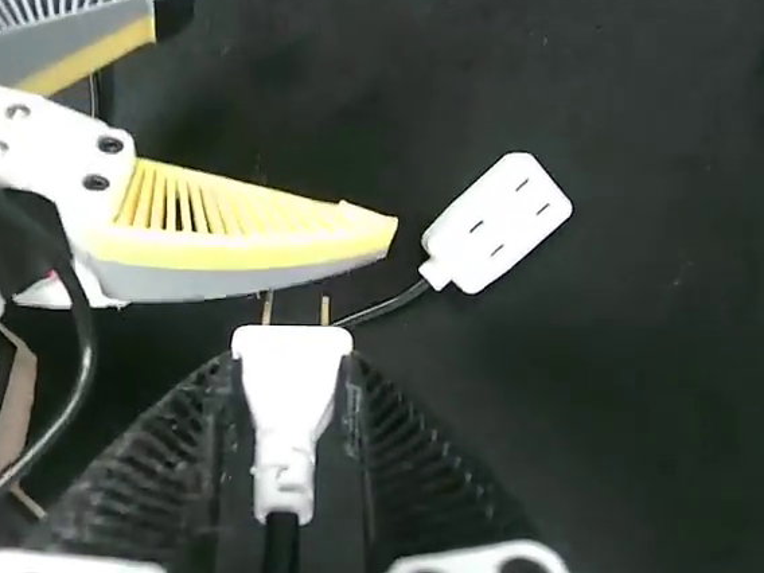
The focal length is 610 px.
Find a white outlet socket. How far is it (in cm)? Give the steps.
Position in the image: (499, 221)
Endpoints: (428, 283), (548, 175)
Size in pixels = sqrt((548 - 428)^2 + (283 - 175)^2) = 161 px
True size: about 5.8 cm
Distance = focal length * true size / size in pixels = 610 * 5.8 / 161 = 22.0 cm
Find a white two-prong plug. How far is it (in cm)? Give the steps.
Position in the image: (289, 365)
Endpoints: (291, 326), (291, 510)
Size in pixels = 510 - 326 = 184 px
True size: about 4.0 cm
Distance = focal length * true size / size in pixels = 610 * 4.0 / 184 = 13.3 cm
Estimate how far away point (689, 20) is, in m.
0.226
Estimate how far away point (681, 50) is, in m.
0.228
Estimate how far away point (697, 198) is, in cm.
24.0
